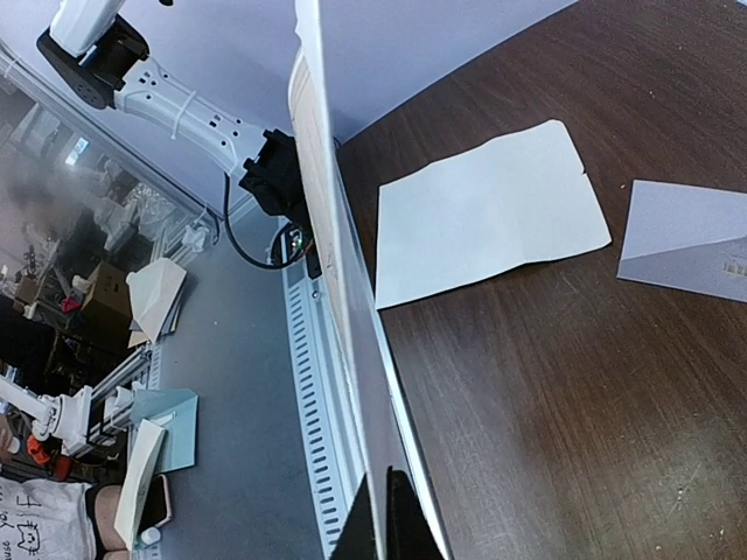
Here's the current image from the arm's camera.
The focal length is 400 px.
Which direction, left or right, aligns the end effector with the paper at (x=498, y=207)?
right

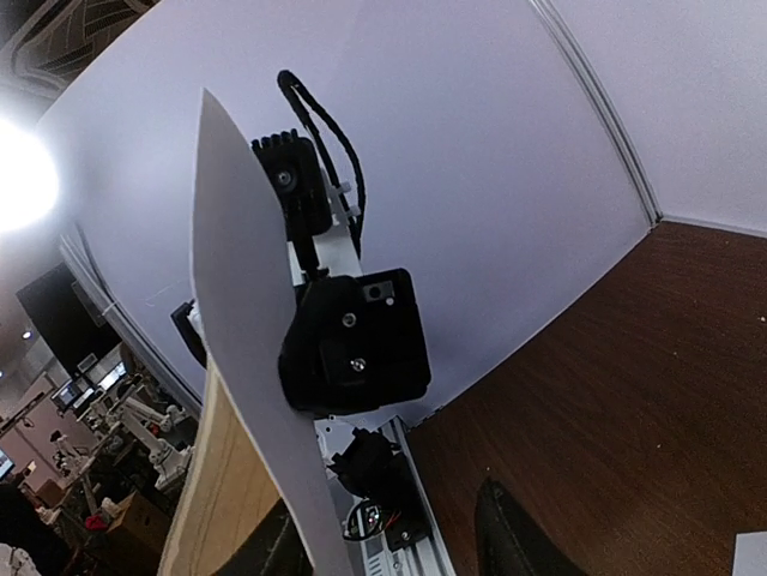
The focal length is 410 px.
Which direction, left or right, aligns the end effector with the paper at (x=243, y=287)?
left

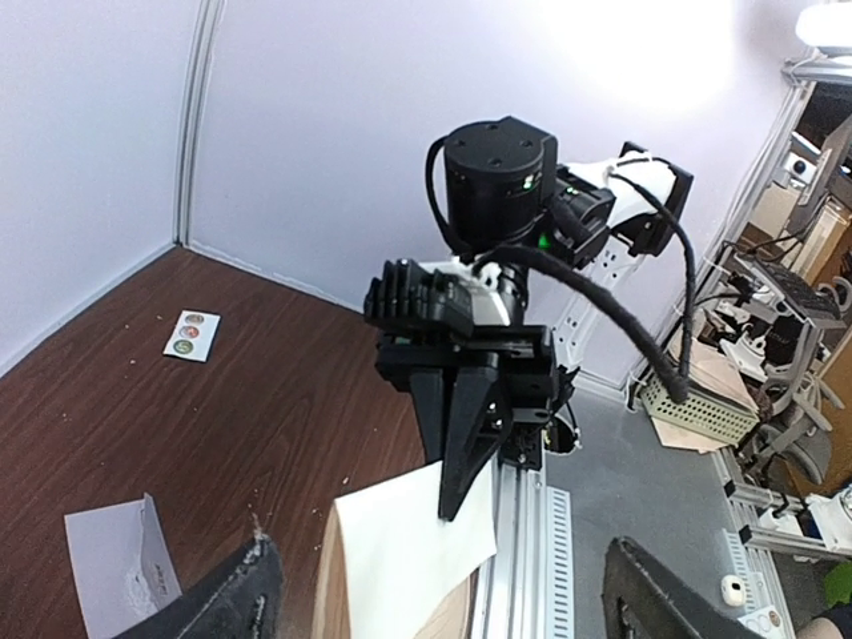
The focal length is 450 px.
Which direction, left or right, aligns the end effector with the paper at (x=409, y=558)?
left

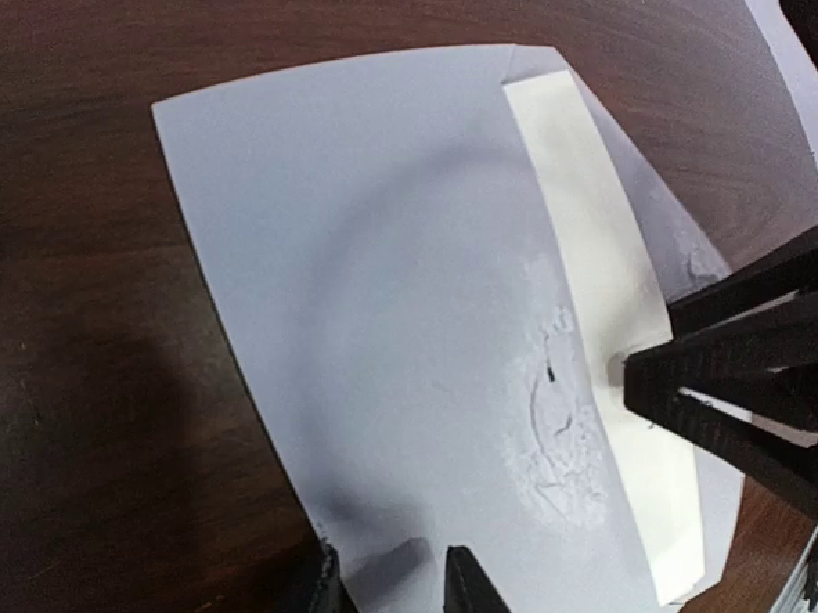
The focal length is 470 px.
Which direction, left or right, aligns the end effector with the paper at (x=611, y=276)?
right

